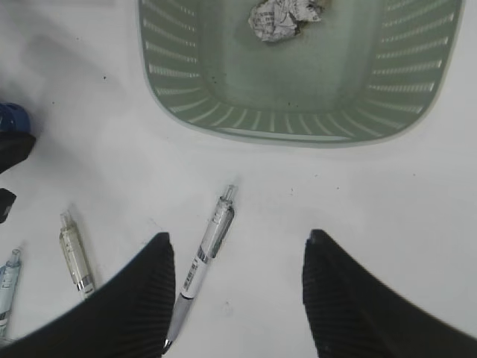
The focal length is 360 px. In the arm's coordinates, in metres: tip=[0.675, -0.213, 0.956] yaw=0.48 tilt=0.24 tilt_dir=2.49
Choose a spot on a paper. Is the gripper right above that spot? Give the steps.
Paper: at (276, 20)
Spot straight below the gripper: (254, 155)
Error right in the image ≈ 0.014 m
Error up in the image ≈ 0.093 m
Image right, in the arm's axes = (cos(yaw), sin(yaw)) = (cos(0.48), sin(0.48)) = (0.887, 0.462)
Image up, in the arm's axes = (-sin(yaw), cos(yaw)) = (-0.462, 0.887)
Move = error right * image right + error up * image up = 0.014 * (0.887, 0.462) + 0.093 * (-0.462, 0.887) = (-0.031, 0.089) m
New position = tip + move = (0.675, -0.213) + (-0.031, 0.089) = (0.644, -0.124) m
Distance to move = sqrt((-0.031)^2 + 0.089^2) = 0.094 m
Lined up (within 0.02 m)? 0.094 >= 0.02, so no
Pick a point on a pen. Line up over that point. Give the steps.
Pen: at (70, 239)
Spot straight below the gripper: (254, 155)
Error right in the image ≈ -0.144 m
Error up in the image ≈ -0.067 m
Image right, in the arm's axes = (cos(yaw), sin(yaw)) = (cos(0.48), sin(0.48)) = (0.887, 0.462)
Image up, in the arm's axes = (-sin(yaw), cos(yaw)) = (-0.462, 0.887)
Move = error right * image right + error up * image up = -0.144 * (0.887, 0.462) + (-0.067) * (-0.462, 0.887) = (-0.097, -0.126) m
New position = tip + move = (0.675, -0.213) + (-0.097, -0.126) = (0.578, -0.339) m
Distance to move = sqrt((-0.097)^2 + (-0.126)^2) = 0.159 m
Lined up before the move (within 0.02 m)? 0.159 >= 0.02, so no
